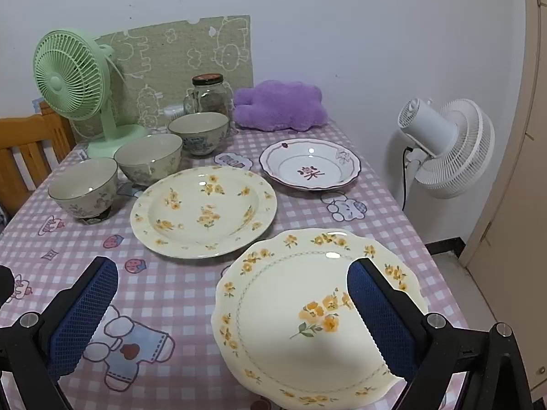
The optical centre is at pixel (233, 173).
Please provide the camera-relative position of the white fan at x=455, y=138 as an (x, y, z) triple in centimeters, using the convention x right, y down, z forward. 56.8, -10.7, 54.0
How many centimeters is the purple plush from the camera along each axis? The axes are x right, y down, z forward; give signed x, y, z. 9.8, -17.6, 64.1
